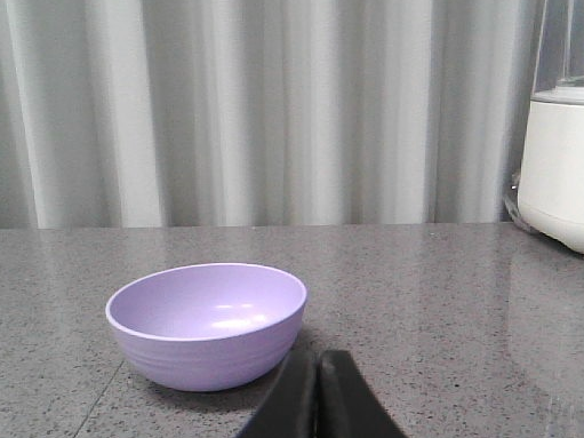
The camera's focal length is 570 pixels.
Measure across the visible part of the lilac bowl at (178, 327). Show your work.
Physical span: about 11.8 cm
Opposite edges: (111, 327), (300, 327)
Span in the image = 300 - 111 = 189 px
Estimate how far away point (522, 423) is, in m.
0.347
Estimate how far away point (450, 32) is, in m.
0.758
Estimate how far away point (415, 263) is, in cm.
63.1
